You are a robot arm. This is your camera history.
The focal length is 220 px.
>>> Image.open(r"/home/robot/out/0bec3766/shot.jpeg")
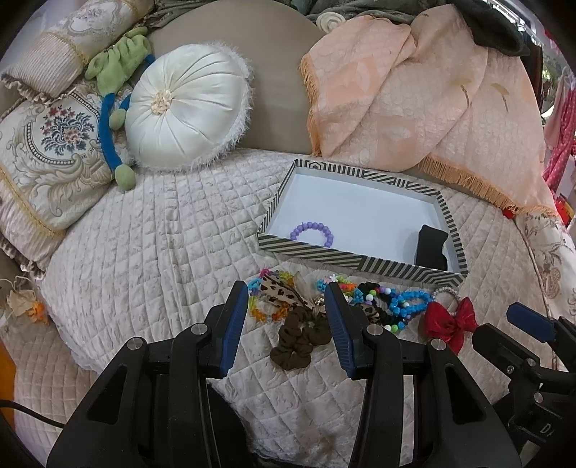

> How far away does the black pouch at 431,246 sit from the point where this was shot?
Around 0.29 m
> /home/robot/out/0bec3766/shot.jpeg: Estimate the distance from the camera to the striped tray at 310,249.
Around 0.30 m
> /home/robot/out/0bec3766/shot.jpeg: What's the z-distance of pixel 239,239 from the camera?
Around 0.35 m
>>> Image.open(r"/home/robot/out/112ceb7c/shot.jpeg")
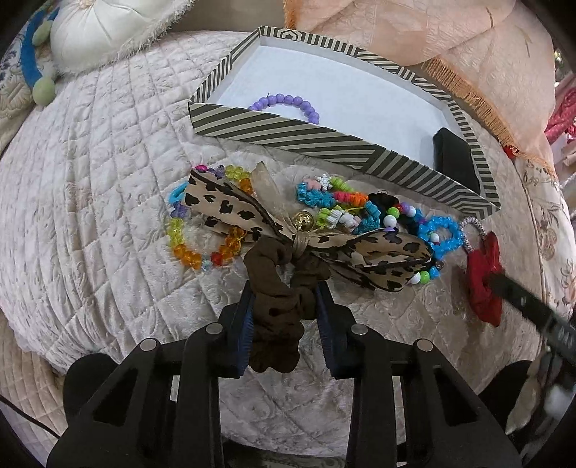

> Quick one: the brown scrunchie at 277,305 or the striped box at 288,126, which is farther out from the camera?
The striped box
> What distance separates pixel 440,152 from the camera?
Around 0.19 m
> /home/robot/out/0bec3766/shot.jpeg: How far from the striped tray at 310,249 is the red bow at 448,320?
Around 0.22 m
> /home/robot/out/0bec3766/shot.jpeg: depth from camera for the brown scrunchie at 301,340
Around 0.22 m
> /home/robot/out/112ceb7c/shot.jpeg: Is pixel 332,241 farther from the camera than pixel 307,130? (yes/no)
No
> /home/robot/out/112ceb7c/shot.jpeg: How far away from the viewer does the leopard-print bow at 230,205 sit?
Around 0.12 m
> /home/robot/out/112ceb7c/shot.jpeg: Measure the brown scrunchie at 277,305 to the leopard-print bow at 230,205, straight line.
Around 0.06 m
